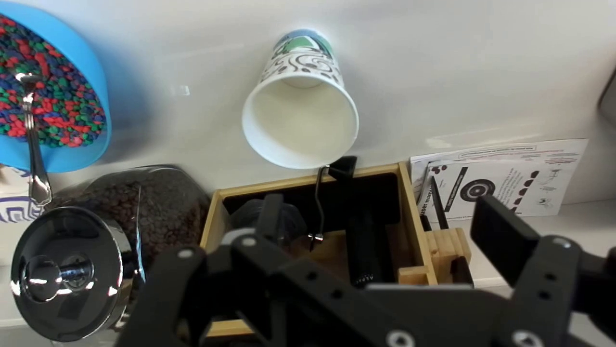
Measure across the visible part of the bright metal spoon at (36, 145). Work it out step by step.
True size ≈ 13.8 cm
Endpoints: (27, 73), (44, 205)
Size in pixels = √((44 - 27)² + (205 - 73)²) = 133 px
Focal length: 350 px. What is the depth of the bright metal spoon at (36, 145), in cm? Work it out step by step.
Depth = focal length · true size / size in pixels = 350 · 13.8 / 133 = 36.3 cm
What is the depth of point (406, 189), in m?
0.408
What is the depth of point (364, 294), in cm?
8.6
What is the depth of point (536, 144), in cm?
41.7
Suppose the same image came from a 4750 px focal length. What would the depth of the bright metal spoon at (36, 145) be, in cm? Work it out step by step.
Depth = focal length · true size / size in pixels = 4750 · 13.8 / 133 = 492.9 cm
